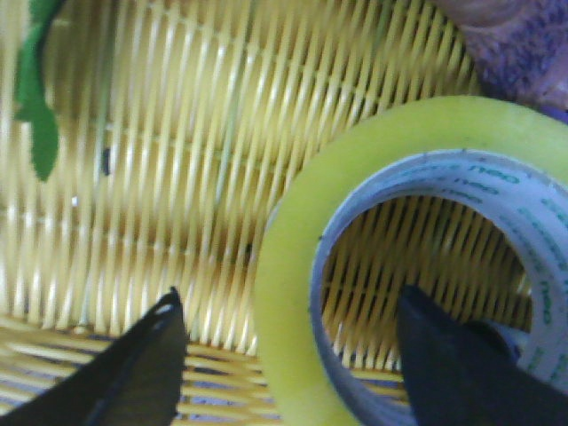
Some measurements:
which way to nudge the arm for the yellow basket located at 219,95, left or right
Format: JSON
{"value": "left"}
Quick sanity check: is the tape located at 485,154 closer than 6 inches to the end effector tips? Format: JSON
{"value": true}
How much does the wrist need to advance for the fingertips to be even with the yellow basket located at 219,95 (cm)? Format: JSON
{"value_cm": 6.7}
